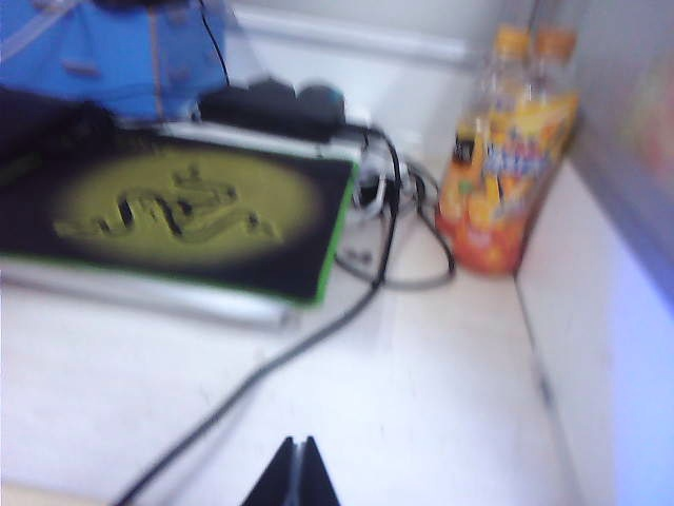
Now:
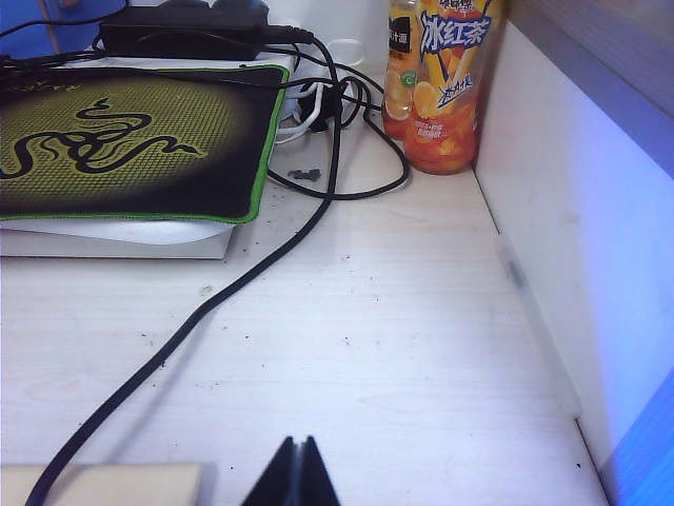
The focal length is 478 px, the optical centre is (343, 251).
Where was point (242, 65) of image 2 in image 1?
[319, 155]
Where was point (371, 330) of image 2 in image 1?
[404, 422]
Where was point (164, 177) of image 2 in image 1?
[244, 254]
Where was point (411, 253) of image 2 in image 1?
[448, 351]
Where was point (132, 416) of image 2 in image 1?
[185, 468]
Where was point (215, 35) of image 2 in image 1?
[298, 124]
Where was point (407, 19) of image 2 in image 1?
[472, 141]
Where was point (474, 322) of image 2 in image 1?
[501, 431]
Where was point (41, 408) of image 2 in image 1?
[109, 445]
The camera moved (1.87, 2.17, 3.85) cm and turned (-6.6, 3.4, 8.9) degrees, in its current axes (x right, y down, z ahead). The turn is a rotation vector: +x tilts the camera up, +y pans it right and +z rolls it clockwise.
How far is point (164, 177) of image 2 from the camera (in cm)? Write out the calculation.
Match in image 1: (244, 254)
Lens distortion: small
Corrected for the turn = (244, 254) rotated by (6.6, -3.4, -8.9) degrees = (211, 216)
Shift in x = 211 − 164 = 47 px
Pixels from centre = 211 − 343 = -132 px
Depth = (focal length × move right − pixels from centre × move ahead) ÷ shift = (478 × 1.87 − (-132) × 3.85) ÷ 47 = (893.86 − (-508.2)) ÷ 47 = 1402.06 ÷ 47 = 29.8 cm
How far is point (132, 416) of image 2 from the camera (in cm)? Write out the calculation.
Match in image 1: (185, 468)
Lens distortion: small
Corrected for the turn = (185, 468) rotated by (6.6, -3.4, -8.9) degrees = (192, 431)
Shift in x = 192 − 132 = 60 px
Pixels from centre = 192 − 343 = -151 px
Depth = (focal length × move right − pixels from centre × move ahead) ÷ shift = (478 × 1.87 − (-151) × 3.85) ÷ 60 = (893.86 − (-581.35)) ÷ 60 = 1475.21 ÷ 60 = 24.6 cm
